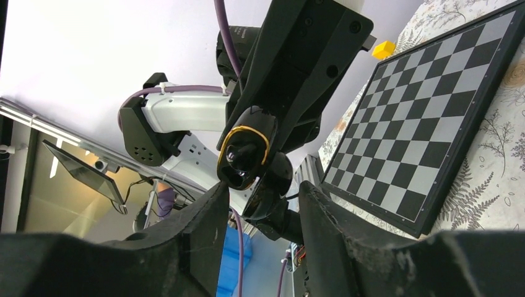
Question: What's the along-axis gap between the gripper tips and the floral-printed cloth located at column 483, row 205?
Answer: The floral-printed cloth located at column 483, row 205 is 5.1 cm ahead.

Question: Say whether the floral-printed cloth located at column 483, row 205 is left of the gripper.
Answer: no

